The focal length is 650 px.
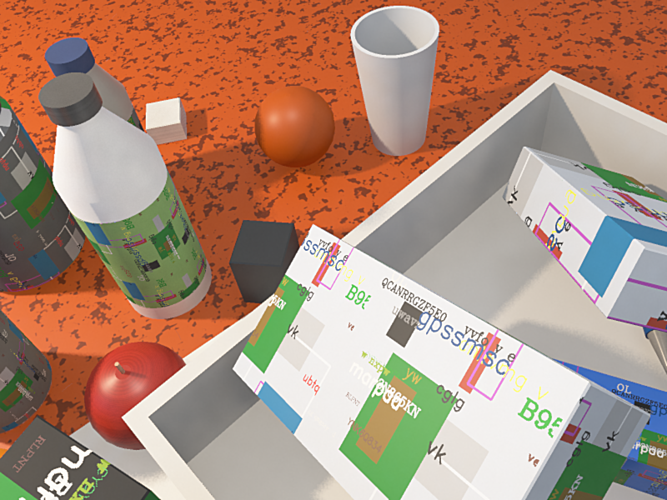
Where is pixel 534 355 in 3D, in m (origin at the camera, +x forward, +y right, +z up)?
(0.242, 0.075, -0.039)

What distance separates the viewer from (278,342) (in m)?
0.344

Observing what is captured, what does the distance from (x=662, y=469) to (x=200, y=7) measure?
637 mm

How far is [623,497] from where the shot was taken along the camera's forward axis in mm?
364

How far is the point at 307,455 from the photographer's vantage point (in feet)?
1.308

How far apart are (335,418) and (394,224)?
162mm

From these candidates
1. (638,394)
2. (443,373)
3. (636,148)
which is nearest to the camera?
(443,373)

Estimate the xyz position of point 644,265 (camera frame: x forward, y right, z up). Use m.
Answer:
(0.299, 0.143, -0.007)

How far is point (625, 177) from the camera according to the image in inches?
17.62

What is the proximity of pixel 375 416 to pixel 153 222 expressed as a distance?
0.657 feet

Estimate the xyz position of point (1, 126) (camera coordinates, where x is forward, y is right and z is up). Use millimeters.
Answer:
(425, -217, 81)

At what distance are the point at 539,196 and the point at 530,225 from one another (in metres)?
0.019

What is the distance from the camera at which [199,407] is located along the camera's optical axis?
0.378 metres

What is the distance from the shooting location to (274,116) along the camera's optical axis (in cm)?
50.9

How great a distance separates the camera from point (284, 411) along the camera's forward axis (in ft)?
1.056

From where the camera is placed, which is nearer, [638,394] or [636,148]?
[638,394]

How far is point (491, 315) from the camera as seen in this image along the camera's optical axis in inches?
17.50

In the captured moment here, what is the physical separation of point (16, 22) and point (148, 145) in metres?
0.488

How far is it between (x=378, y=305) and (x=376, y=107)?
250mm

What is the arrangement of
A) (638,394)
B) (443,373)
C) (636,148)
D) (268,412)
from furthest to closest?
(636,148) → (268,412) → (638,394) → (443,373)

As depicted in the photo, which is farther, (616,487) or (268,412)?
(268,412)

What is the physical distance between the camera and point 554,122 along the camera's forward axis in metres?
0.500

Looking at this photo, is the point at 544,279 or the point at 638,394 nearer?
the point at 638,394
